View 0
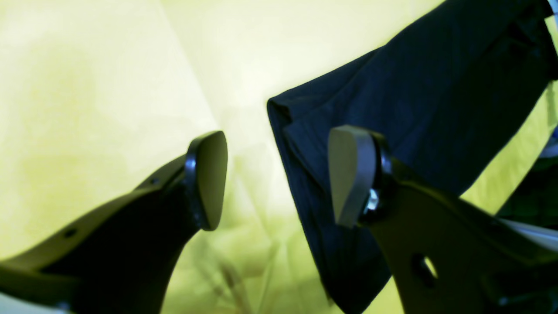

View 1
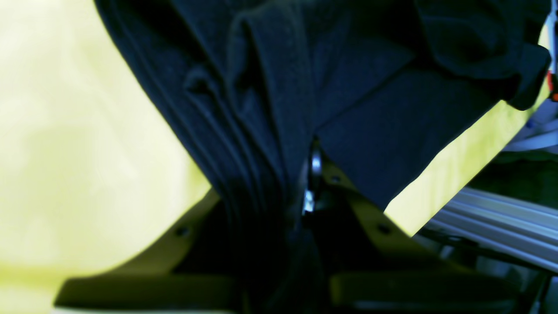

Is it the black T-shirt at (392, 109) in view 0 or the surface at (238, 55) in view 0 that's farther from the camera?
the black T-shirt at (392, 109) in view 0
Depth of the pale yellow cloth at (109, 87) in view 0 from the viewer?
5.0 in
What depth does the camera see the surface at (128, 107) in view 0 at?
5.2 in
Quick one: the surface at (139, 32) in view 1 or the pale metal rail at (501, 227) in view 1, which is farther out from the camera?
the pale metal rail at (501, 227) in view 1
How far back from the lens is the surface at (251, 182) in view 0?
6.7 in
